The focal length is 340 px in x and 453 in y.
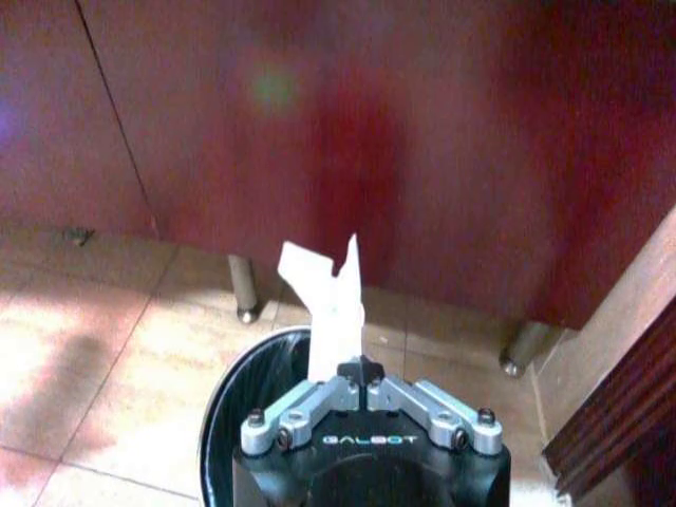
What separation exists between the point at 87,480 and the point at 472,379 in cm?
77.6

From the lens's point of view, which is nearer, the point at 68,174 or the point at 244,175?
the point at 244,175

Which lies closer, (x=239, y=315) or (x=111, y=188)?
(x=111, y=188)

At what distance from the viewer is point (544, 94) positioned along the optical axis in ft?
1.277

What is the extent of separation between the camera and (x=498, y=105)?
405 mm

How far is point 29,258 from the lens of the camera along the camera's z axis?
877 millimetres

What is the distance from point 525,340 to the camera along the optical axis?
0.700 metres

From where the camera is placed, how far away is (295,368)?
1.636ft

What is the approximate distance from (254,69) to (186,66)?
0.304ft

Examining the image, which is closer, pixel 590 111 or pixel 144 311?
pixel 590 111

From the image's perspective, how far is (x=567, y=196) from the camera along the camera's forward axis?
0.455m

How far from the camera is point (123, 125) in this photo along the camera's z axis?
1.672 ft

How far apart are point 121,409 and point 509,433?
0.793 metres

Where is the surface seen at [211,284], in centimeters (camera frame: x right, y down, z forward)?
(-32.6, 4.3, 86.5)

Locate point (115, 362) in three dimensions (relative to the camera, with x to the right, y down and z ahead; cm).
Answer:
(-49.2, 16.5, 74.4)

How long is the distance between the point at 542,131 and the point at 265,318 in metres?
0.630

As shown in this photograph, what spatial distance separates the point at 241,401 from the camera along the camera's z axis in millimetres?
459
